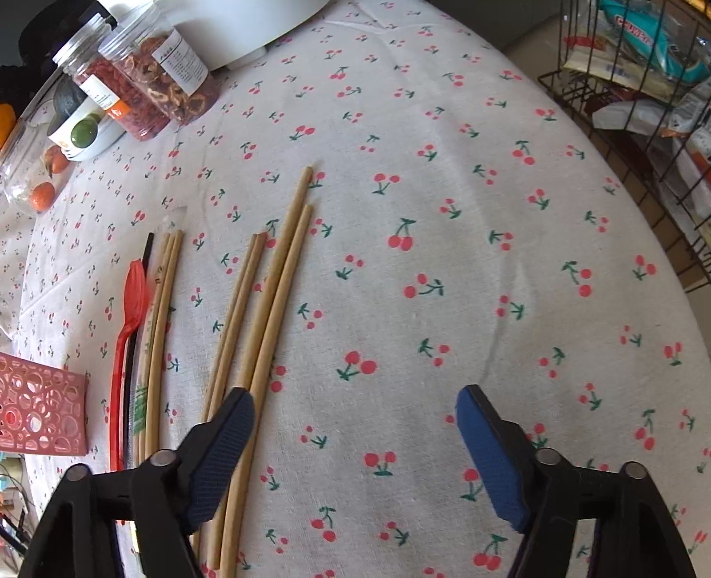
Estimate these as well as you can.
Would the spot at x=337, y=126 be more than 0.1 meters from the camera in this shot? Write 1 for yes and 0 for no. 1
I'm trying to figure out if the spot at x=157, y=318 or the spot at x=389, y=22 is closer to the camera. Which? The spot at x=157, y=318.
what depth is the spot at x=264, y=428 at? 0.149 meters.
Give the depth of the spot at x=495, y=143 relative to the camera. 0.161 meters.
